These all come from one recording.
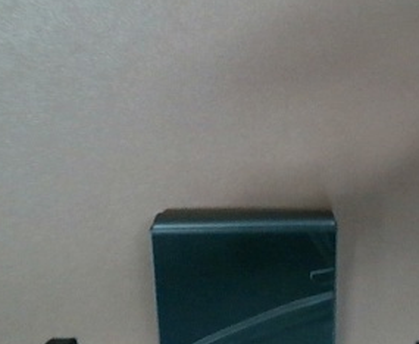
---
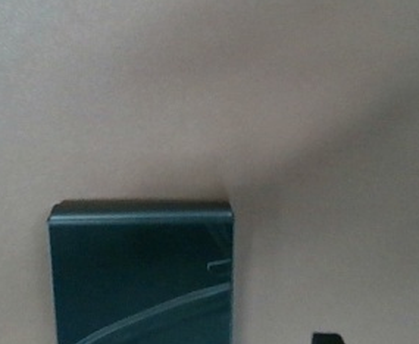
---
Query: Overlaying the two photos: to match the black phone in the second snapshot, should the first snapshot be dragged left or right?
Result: Left
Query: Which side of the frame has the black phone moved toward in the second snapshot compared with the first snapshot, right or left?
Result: Left
